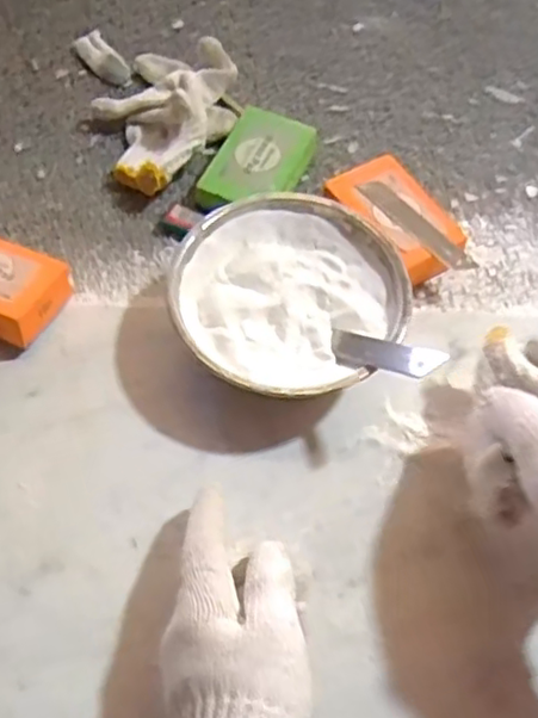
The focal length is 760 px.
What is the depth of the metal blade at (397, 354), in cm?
45.0
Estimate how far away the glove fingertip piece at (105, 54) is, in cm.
65.4
